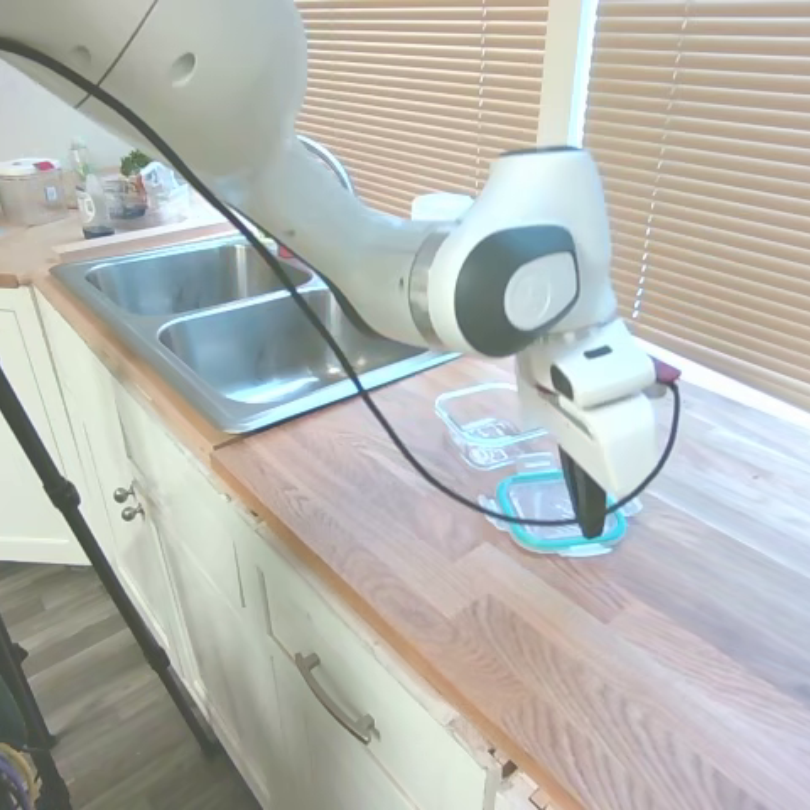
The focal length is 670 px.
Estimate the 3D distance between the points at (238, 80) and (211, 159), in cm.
4.2
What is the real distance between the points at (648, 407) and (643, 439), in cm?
2.4
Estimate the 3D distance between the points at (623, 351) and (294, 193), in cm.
26.1
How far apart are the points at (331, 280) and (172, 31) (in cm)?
24.6
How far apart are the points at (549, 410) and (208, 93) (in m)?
0.400
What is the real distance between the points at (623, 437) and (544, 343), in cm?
9.3
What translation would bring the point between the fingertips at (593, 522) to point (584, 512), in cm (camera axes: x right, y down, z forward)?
-1.4, -1.3, -2.2
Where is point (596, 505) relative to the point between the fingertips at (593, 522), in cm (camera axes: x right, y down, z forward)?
-0.3, -1.9, -2.2
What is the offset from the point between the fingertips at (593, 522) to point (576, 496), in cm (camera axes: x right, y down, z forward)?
-1.9, -2.6, -1.2
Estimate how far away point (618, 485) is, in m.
0.501
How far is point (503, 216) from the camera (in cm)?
44.4
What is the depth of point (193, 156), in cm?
32.0
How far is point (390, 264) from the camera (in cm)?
48.0
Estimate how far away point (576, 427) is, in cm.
54.7
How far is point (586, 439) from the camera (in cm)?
53.2
